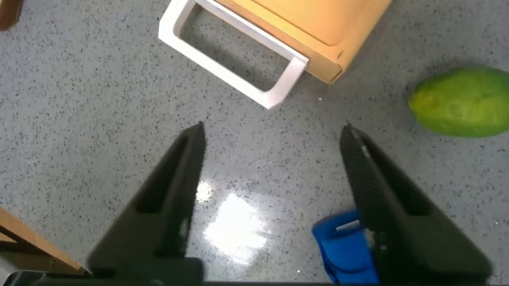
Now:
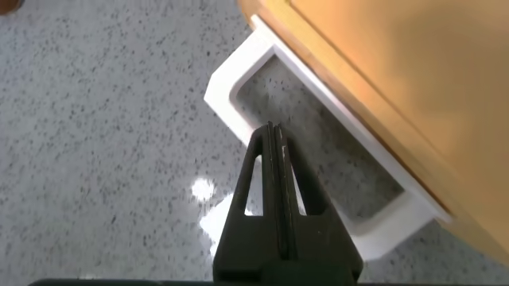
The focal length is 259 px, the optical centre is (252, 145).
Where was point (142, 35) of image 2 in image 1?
[110, 18]
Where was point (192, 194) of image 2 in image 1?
[170, 115]
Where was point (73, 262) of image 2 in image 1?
[98, 191]
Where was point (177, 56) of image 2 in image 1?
[137, 25]
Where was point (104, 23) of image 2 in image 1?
[81, 17]
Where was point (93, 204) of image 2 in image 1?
[103, 145]
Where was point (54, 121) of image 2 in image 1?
[61, 95]
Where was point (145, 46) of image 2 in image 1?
[114, 25]
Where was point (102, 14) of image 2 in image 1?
[78, 11]
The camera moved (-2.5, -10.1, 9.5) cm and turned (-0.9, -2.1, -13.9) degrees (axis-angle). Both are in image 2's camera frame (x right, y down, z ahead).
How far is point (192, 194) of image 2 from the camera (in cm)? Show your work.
In image 1: (170, 115)
Lens distortion: small
Without the rotation = (170, 115) rotated by (0.9, 2.1, 13.9) degrees = (190, 94)
Parallax in y = 94 - 194 = -100 px
Pixels from centre = 94 - 145 = -51 px
Depth = (focal length * move down - pixels from centre * move ahead) / parallax = (259 * (-10.1) - (-51) * 9.5) / (-100) = (-2615.9 - (-484.5)) / (-100) = -2131.4 / (-100) = 21.3 cm
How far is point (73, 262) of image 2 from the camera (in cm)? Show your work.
In image 1: (98, 191)
Lens distortion: small
Without the rotation = (98, 191) rotated by (0.9, 2.1, 13.9) degrees = (105, 150)
Parallax in y = 150 - 262 = -112 px
Pixels from centre = 150 - 145 = 5 px
Depth = (focal length * move down - pixels from centre * move ahead) / parallax = (259 * (-10.1) - 5 * 9.5) / (-112) = (-2615.9 - 47.5) / (-112) = -2663.4 / (-112) = 23.8 cm
